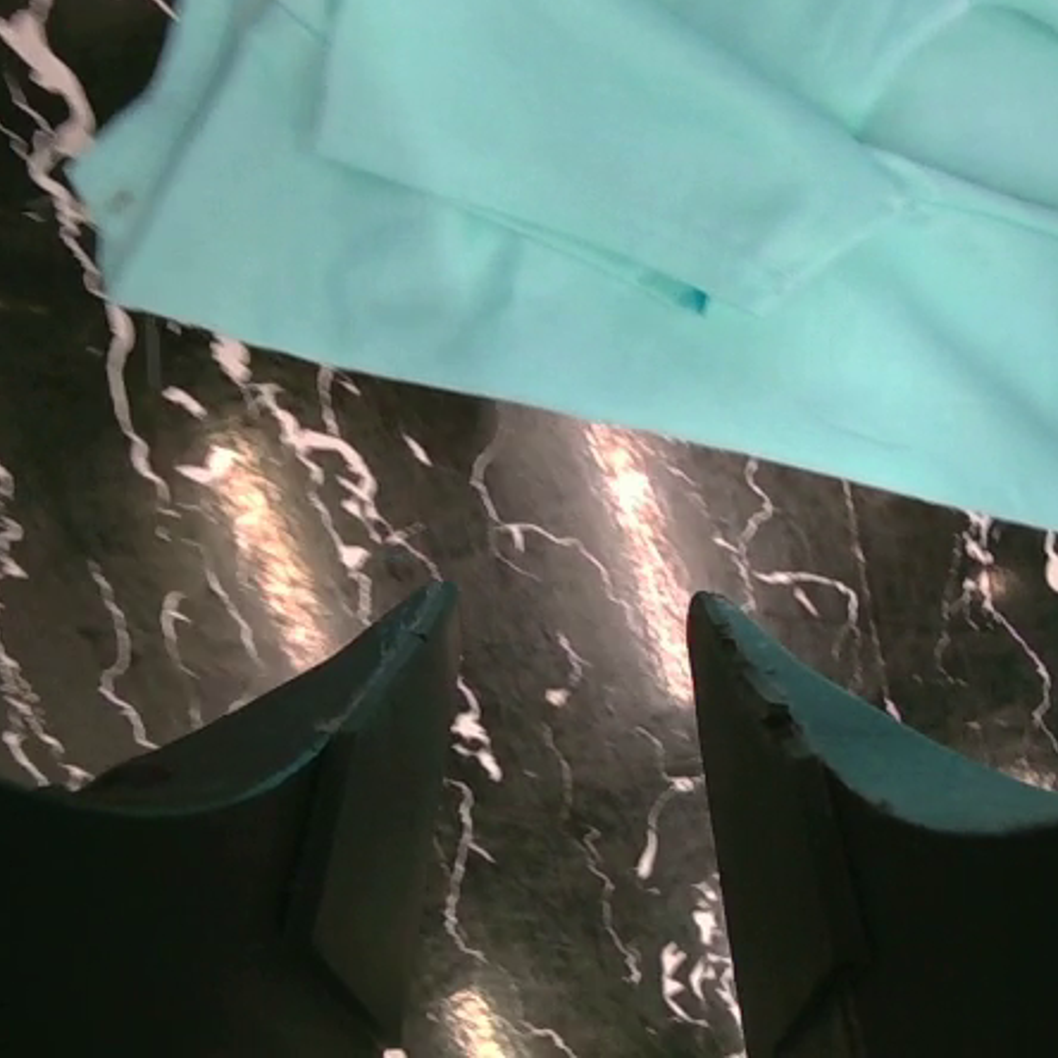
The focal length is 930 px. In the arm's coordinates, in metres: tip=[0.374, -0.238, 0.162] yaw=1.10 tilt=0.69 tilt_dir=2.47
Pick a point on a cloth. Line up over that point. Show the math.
Cloth: pixel (949, 210)
Spot straight below the gripper: (500, 467)
Offset right in the picture ≈ 0.140 m
Offset up in the picture ≈ 0.082 m
Picture right, in the arm's axes = (cos(yaw), sin(yaw)) = (cos(1.10), sin(1.10)) = (0.454, 0.891)
Picture up, in the arm's axes = (-sin(yaw), cos(yaw)) = (-0.891, 0.454)
Move = offset right · picture right + offset up · picture up = 0.140 · (0.454, 0.891) + 0.082 · (-0.891, 0.454) = (-0.010, 0.162) m
New position = tip + move = (0.374, -0.238) + (-0.010, 0.162) = (0.364, -0.076) m
Distance to move = √((-0.010)² + 0.162²) = 0.162 m
Lined up before moving (within 0.02 m)? 0.162 ≥ 0.02, so no
